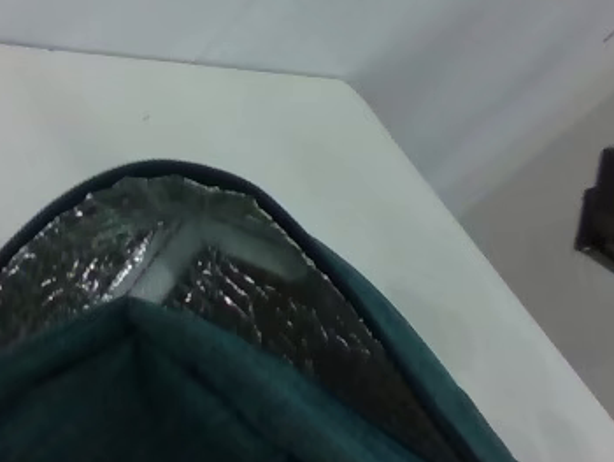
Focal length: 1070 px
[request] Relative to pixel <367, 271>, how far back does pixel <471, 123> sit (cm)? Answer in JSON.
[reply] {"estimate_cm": 52.6}
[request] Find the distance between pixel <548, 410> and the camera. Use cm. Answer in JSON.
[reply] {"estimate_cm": 76.3}
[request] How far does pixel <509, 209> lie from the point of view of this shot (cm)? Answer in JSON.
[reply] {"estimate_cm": 159.7}
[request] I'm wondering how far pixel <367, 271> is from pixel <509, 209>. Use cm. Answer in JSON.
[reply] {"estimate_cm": 94.3}
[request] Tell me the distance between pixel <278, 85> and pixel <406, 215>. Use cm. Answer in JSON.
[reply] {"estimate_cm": 13.7}
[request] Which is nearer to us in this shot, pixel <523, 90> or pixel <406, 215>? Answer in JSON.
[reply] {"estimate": "pixel <406, 215>"}
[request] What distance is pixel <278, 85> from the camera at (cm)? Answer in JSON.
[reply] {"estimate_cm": 78.6}
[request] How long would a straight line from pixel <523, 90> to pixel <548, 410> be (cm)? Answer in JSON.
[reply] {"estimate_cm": 55.4}
